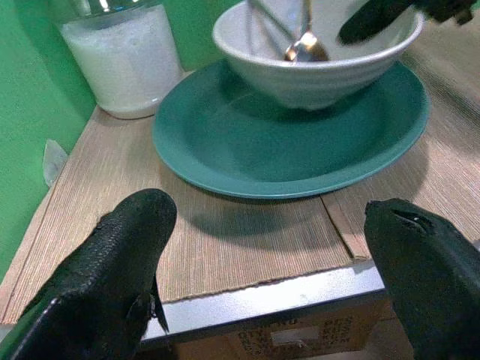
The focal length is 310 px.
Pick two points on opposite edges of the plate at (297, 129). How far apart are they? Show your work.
True span: about 20.6 cm
Endpoints: (153, 128), (424, 131)
Apparent span = sqrt((424 - 153)^2 + (131 - 128)^2) = 271 px
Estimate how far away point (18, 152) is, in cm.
25.3
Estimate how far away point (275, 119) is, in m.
0.288
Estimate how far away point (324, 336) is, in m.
0.674
